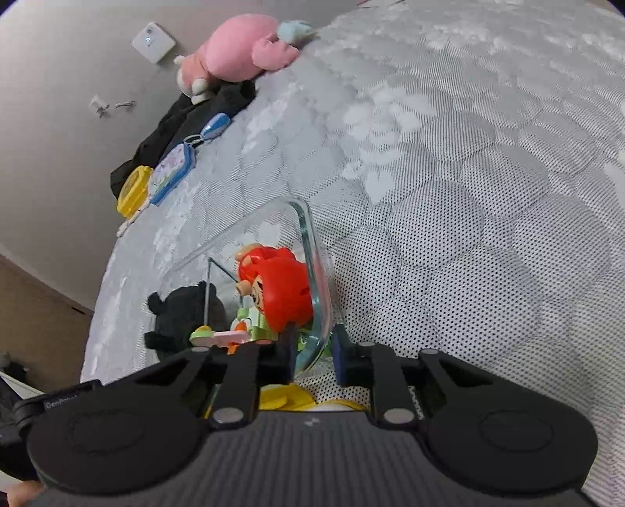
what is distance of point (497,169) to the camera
I'd say 18.3 centimetres.
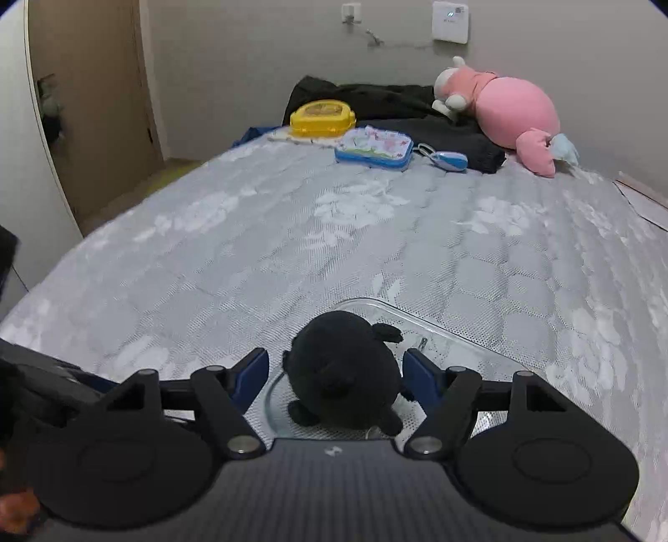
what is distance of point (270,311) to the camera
I'd say 32.0 centimetres.
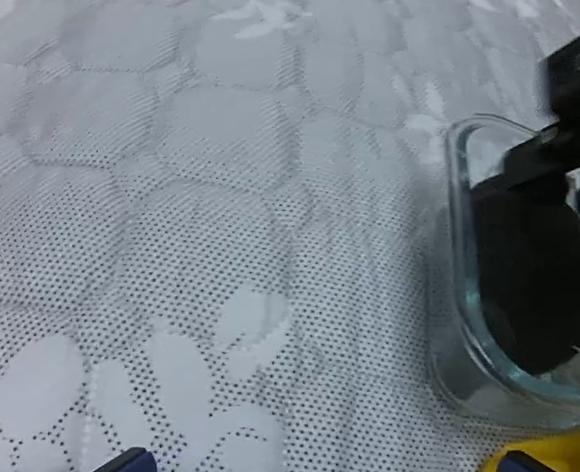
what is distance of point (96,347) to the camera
I'd say 18.5 centimetres.
